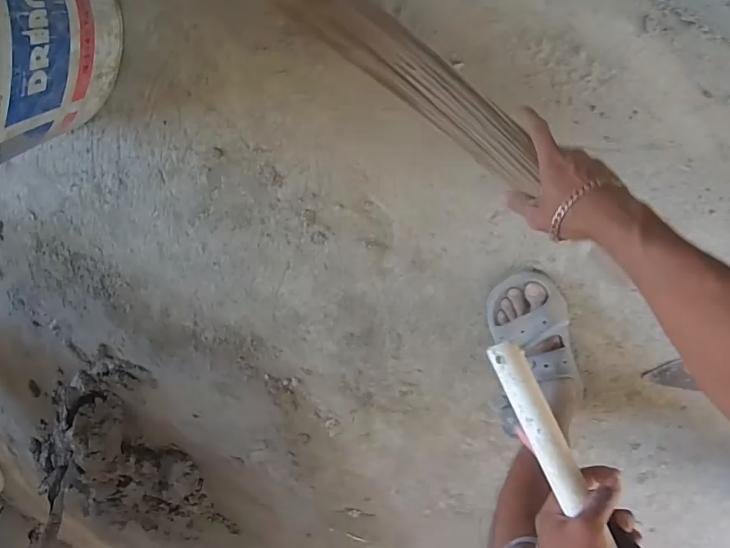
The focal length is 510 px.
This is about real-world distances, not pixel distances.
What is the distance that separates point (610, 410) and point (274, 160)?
0.651m

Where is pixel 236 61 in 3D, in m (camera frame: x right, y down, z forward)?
(-0.192, -0.289, 0.643)

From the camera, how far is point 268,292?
2.599 ft

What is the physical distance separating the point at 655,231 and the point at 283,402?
28.56 inches

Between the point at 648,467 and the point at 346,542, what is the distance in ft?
2.286

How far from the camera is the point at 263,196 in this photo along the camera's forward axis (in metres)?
0.723

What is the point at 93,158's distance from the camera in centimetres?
77.0

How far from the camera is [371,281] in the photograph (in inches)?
29.05

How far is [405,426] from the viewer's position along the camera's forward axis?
2.791ft

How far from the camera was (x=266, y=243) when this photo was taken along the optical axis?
755 mm

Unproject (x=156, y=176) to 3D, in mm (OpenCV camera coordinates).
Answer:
(-343, -155, 756)

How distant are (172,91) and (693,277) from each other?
2.336ft

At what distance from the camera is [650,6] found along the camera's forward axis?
0.465m

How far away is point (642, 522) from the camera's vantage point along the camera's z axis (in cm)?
83.0

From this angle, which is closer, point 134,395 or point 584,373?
point 584,373

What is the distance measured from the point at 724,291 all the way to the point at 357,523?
0.961 metres

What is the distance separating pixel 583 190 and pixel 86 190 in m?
0.812

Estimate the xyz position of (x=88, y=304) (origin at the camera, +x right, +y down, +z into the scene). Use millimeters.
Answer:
(-573, 49, 916)

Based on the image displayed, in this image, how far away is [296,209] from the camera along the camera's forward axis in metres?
0.718

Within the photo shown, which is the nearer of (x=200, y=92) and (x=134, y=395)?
(x=200, y=92)
